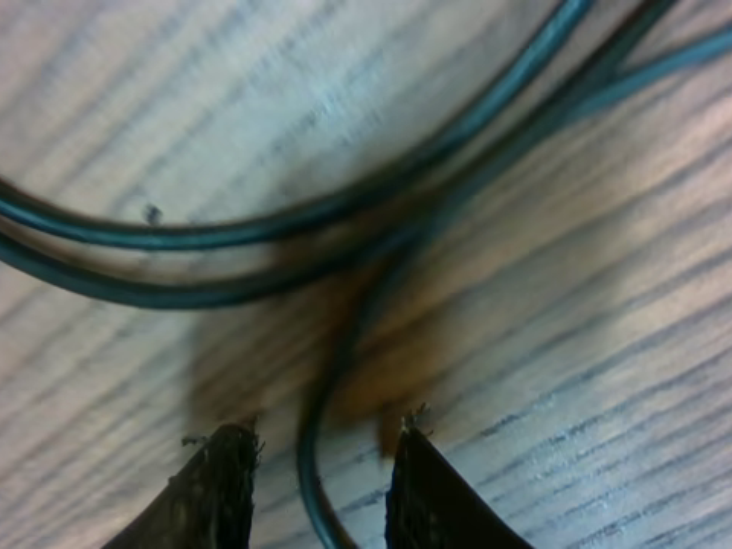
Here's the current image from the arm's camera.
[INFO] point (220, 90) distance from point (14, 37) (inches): 1.6
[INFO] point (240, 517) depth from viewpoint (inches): 3.2
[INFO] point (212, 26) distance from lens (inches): 3.5
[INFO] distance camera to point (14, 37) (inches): 3.5
